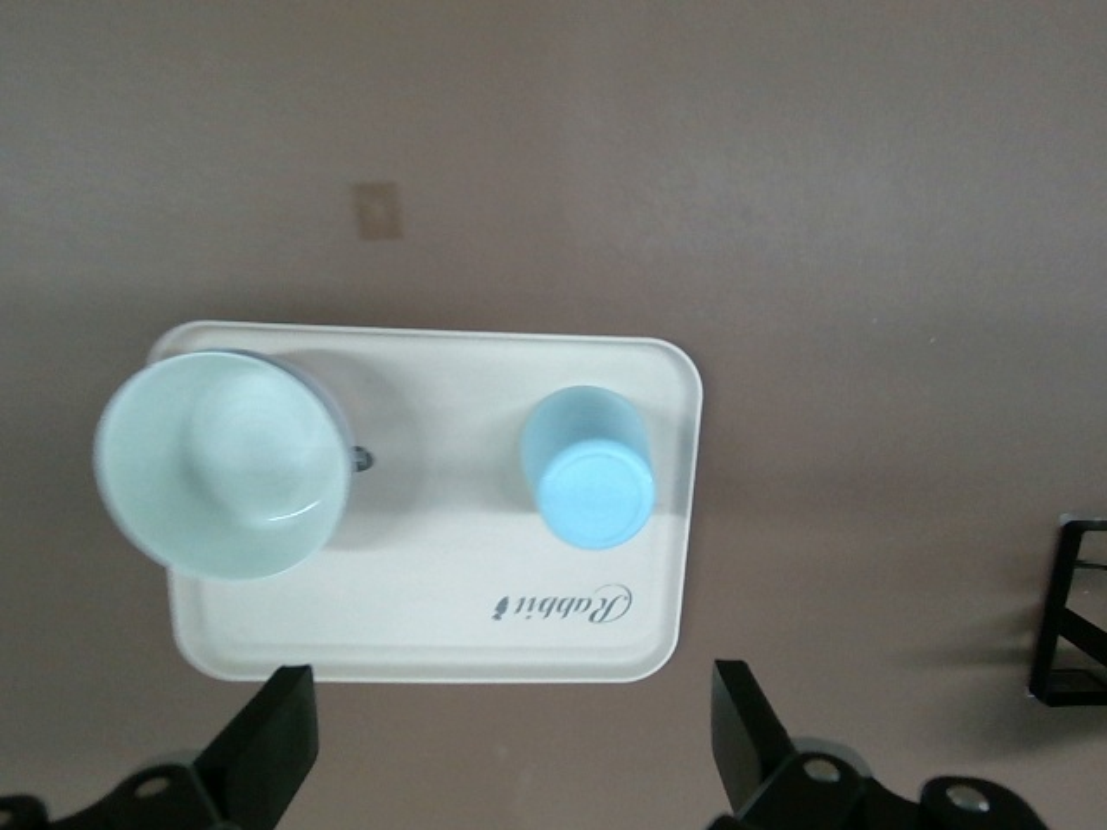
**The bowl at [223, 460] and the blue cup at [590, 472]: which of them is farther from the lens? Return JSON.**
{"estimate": "bowl"}

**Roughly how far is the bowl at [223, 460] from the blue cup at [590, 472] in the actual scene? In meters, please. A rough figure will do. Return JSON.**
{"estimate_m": 0.21}

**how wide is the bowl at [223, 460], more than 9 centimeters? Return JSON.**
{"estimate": true}

